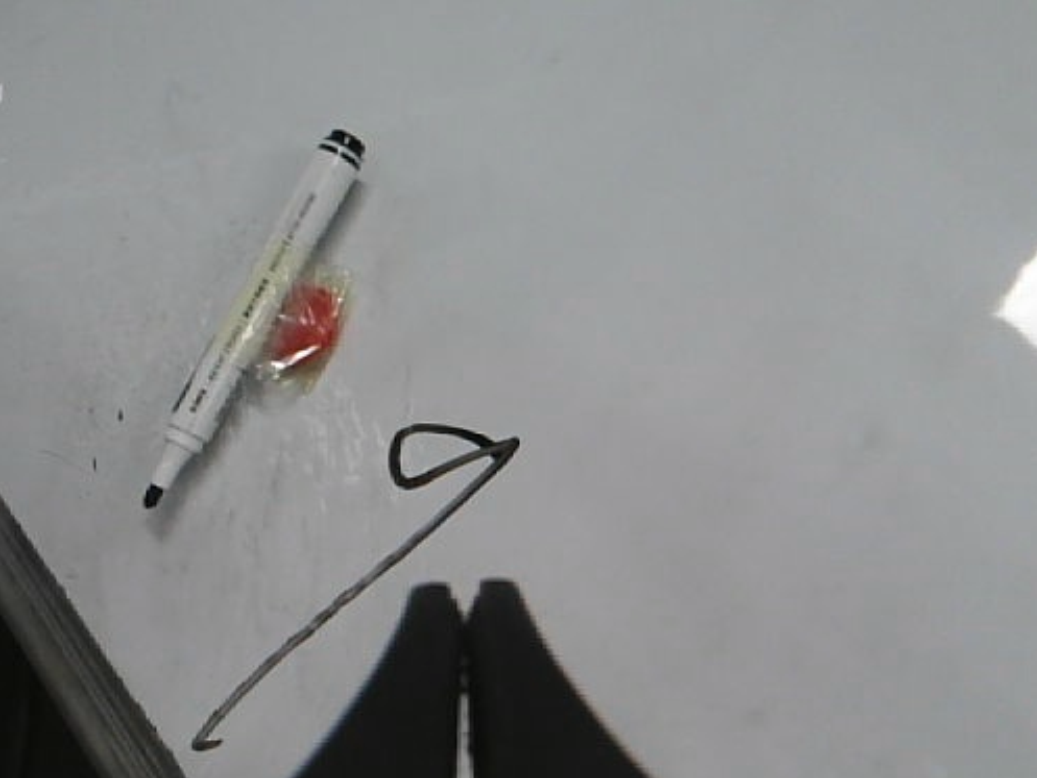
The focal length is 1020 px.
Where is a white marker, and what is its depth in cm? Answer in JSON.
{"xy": [330, 174], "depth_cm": 36.1}
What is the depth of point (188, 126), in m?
0.413
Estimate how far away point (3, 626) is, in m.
0.360
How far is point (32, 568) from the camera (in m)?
0.362
